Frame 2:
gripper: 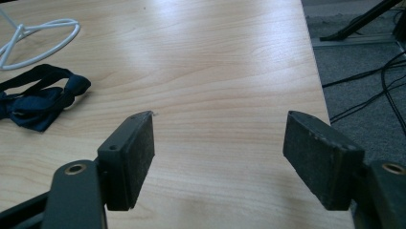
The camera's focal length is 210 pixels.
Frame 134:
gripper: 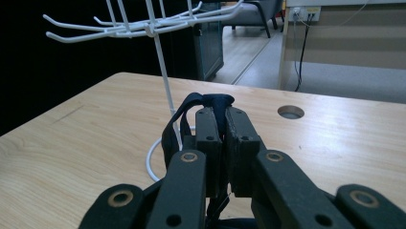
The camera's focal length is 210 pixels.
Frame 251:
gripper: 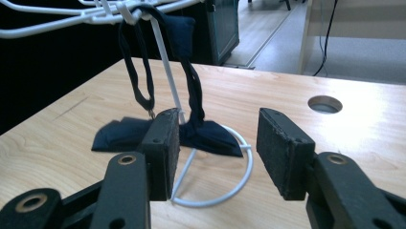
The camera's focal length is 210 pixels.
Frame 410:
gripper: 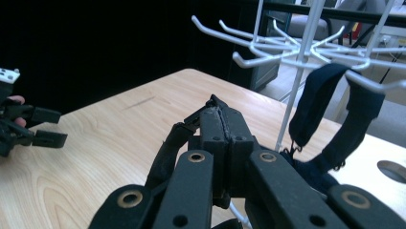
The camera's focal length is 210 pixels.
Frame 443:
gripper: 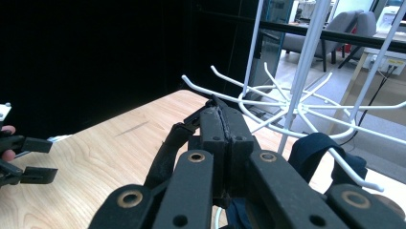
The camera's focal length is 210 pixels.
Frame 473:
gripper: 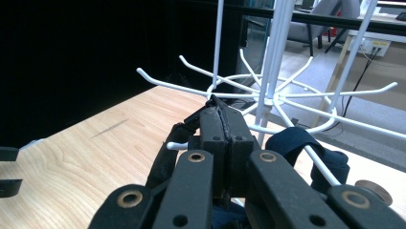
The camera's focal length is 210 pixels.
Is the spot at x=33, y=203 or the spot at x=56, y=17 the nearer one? the spot at x=33, y=203
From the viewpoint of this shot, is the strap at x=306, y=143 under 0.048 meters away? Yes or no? no
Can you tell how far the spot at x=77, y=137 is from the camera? 0.427 meters
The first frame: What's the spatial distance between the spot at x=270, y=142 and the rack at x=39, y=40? 0.397 meters
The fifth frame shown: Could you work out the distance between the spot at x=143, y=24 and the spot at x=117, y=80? 0.358 meters
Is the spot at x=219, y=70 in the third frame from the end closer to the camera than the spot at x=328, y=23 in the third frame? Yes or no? no
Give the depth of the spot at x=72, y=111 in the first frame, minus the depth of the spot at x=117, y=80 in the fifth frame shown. -0.992 meters
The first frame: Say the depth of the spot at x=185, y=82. 0.192 meters
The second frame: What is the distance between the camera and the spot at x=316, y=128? 0.361 meters
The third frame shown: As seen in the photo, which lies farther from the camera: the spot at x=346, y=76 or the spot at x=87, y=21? the spot at x=346, y=76
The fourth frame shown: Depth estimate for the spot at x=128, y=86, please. 1.283 meters
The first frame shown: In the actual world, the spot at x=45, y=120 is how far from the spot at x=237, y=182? 0.181 meters
